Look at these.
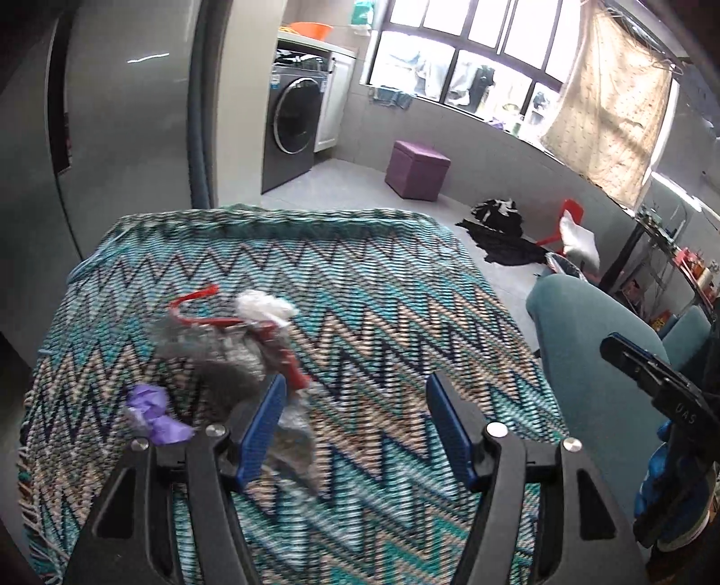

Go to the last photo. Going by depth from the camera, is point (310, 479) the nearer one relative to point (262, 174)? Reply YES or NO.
YES
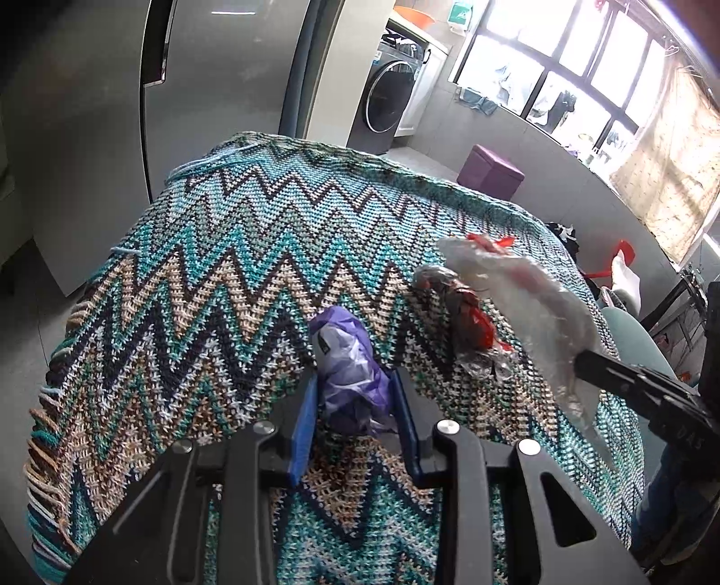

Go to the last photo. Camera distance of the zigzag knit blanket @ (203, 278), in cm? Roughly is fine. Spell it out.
sixteen centimetres
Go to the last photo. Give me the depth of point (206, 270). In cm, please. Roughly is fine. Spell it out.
seventeen centimetres
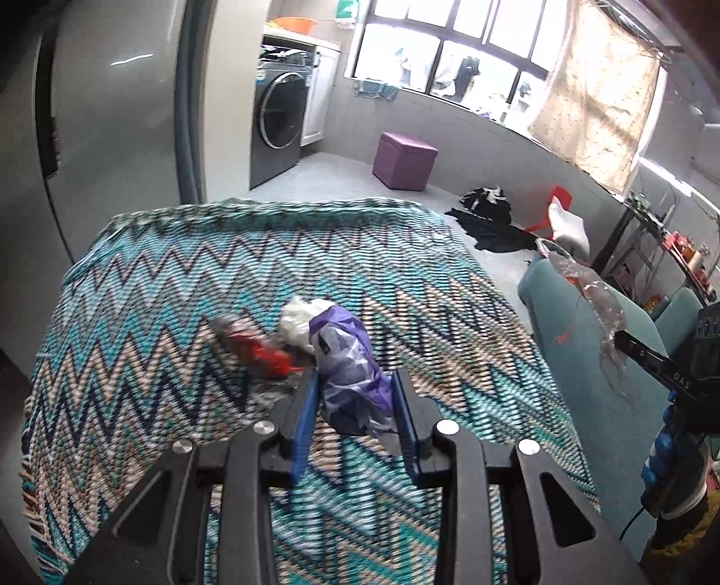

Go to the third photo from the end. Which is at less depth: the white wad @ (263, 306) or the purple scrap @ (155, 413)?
the purple scrap
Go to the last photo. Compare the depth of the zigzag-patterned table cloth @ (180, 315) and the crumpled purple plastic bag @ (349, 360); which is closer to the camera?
the crumpled purple plastic bag
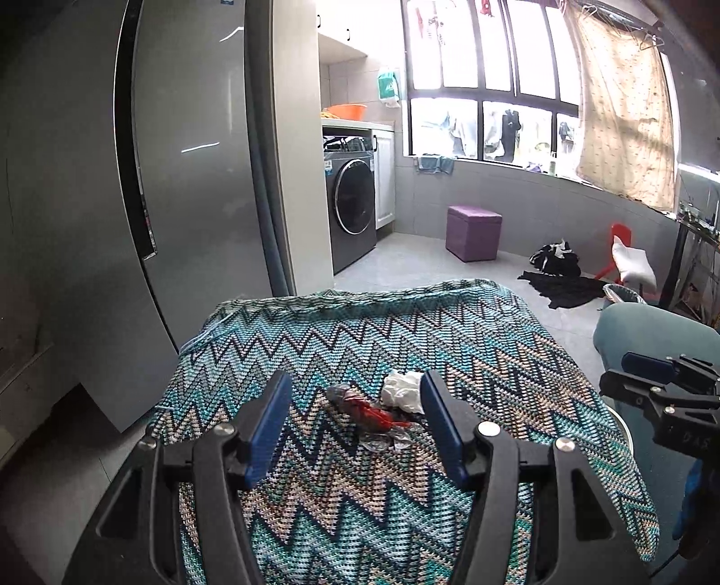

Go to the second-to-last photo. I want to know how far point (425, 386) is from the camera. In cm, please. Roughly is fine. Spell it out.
twenty-four centimetres
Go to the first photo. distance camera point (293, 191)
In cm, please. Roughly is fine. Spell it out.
one hundred fifty-two centimetres
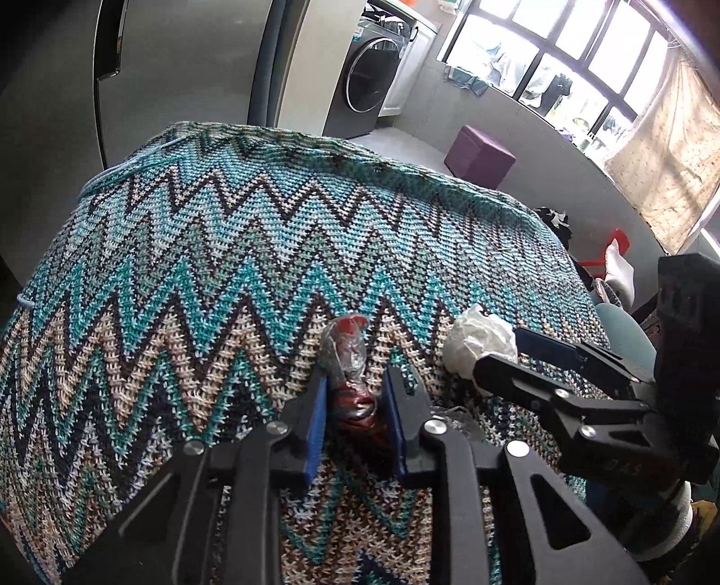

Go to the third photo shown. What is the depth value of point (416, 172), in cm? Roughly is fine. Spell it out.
one hundred sixty-eight centimetres
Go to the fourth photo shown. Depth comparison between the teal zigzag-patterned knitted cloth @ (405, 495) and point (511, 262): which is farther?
point (511, 262)
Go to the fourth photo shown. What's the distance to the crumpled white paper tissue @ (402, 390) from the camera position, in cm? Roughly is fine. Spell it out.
twenty-nine centimetres
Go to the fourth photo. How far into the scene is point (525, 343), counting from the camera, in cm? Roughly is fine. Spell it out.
thirty-seven centimetres
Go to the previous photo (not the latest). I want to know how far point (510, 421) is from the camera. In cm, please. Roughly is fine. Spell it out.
twenty-six centimetres
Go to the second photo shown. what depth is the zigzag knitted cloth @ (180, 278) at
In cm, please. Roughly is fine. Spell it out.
sixteen centimetres
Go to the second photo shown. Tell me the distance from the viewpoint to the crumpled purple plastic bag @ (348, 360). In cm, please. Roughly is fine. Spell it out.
eleven centimetres
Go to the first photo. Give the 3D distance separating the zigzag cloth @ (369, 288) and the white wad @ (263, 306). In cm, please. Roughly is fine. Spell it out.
fifteen centimetres
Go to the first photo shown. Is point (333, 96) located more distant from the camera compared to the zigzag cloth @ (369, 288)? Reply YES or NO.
YES
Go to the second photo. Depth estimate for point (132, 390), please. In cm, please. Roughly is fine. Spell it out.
eleven centimetres
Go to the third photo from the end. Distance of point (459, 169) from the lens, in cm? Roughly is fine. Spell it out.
one hundred eighty-three centimetres
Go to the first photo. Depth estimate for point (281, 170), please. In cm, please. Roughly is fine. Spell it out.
one hundred forty-six centimetres
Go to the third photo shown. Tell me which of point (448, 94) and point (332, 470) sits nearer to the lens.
point (332, 470)
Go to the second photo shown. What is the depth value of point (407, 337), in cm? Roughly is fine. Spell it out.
nineteen centimetres
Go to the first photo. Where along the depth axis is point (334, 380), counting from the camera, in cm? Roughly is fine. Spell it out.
twenty-four centimetres
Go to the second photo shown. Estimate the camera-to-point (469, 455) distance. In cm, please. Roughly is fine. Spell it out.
seven centimetres
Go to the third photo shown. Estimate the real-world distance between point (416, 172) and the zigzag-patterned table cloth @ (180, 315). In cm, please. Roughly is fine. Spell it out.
one hundred eighty centimetres
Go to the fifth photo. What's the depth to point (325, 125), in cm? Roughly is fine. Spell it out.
one hundred sixteen centimetres
